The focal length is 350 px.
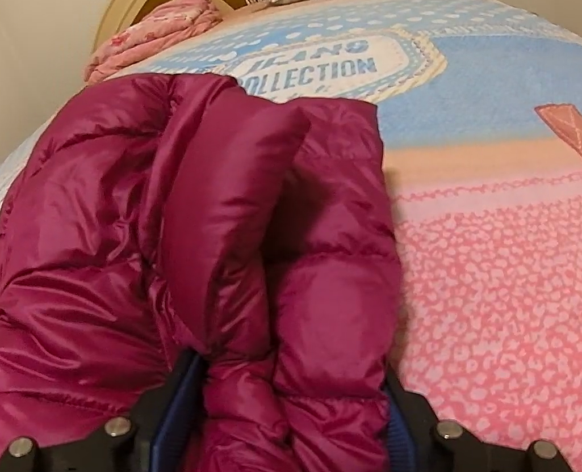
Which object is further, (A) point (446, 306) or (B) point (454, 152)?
(B) point (454, 152)

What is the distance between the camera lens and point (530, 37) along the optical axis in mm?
351

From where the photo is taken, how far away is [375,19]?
0.54 m

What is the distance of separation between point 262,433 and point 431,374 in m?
0.06

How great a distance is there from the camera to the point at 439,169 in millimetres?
189

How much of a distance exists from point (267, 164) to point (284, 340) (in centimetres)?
5.3

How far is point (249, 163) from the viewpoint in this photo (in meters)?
0.10

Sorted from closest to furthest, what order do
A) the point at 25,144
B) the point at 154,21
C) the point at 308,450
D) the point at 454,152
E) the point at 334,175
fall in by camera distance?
the point at 308,450
the point at 334,175
the point at 454,152
the point at 25,144
the point at 154,21

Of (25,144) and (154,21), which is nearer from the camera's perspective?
(25,144)

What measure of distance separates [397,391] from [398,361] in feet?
0.07

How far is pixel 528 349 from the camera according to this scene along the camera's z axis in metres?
0.10

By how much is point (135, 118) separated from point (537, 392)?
0.619ft

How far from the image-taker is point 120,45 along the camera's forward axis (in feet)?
3.68

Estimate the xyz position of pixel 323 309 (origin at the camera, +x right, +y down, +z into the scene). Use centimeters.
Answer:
(1.0, 2.3, 10.6)

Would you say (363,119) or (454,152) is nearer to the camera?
(363,119)

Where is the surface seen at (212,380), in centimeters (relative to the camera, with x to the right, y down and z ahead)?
(-2.5, 4.5, 10.0)

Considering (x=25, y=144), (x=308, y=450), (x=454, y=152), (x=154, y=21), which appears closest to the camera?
(x=308, y=450)

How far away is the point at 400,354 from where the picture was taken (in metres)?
0.12

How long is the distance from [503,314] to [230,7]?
1.76 meters

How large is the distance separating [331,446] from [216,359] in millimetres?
44

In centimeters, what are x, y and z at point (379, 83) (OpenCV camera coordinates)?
(8.4, -14.8, 30.4)

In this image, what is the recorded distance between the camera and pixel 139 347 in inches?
4.26

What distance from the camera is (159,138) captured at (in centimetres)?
14.0
